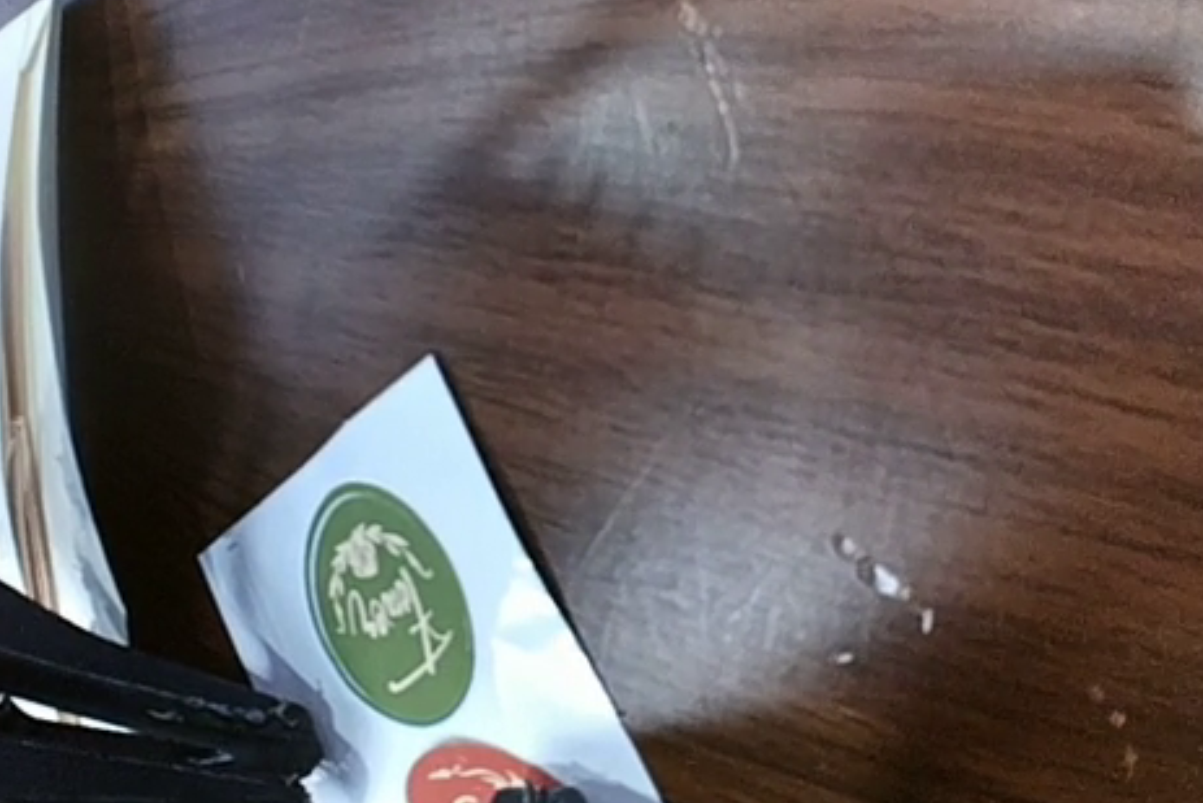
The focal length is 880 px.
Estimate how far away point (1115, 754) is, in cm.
5.7
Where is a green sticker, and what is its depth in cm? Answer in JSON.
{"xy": [393, 622], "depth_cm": 10.8}
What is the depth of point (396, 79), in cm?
10.0
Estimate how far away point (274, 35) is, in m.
0.113
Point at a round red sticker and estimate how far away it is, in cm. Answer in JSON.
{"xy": [455, 778], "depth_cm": 10.4}
